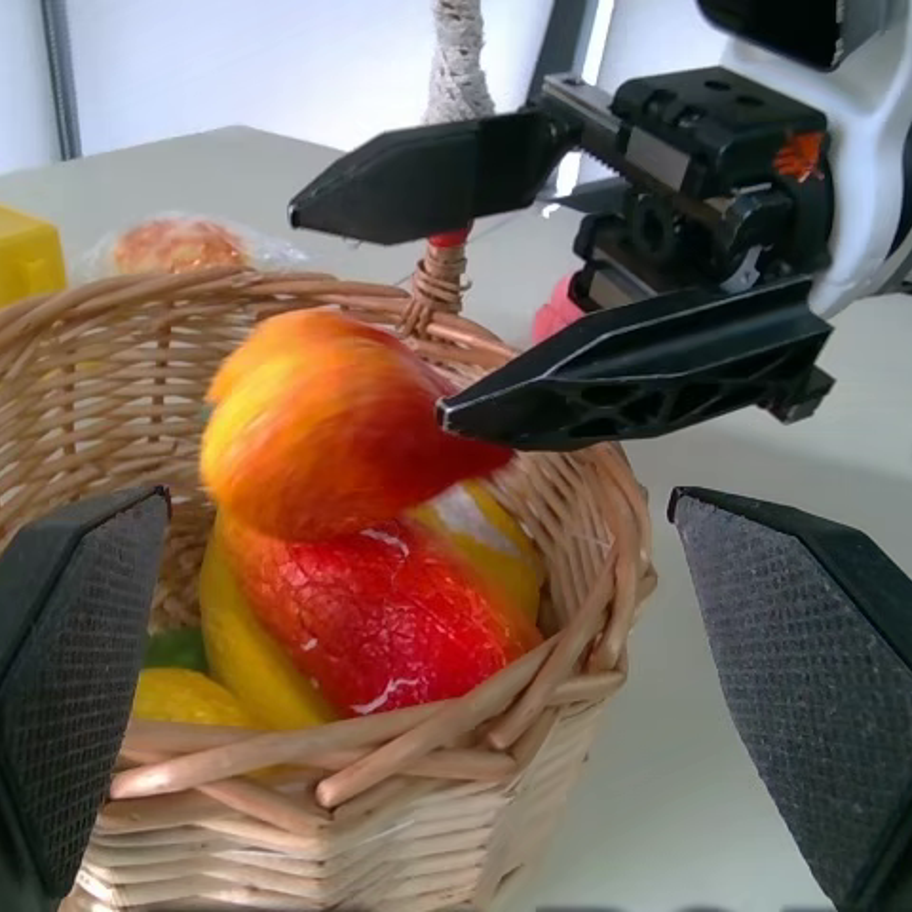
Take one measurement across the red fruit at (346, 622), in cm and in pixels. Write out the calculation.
Real size ≈ 4.6 cm
Endpoints: (297, 667), (436, 544)
Size in pixels = √((436 − 297)² + (667 − 544)²) = 186 px
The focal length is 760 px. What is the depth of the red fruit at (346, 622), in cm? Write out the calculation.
Distance = focal length × real size ÷ size in pixels = 760 × 4.6 ÷ 186 = 18.8 cm
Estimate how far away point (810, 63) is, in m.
0.145
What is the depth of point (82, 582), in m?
0.074
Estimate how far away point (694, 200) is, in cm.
15.2
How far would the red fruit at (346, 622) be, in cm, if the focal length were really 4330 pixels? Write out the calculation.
Distance = focal length × real size ÷ size in pixels = 4330 × 4.6 ÷ 186 = 107.1 cm
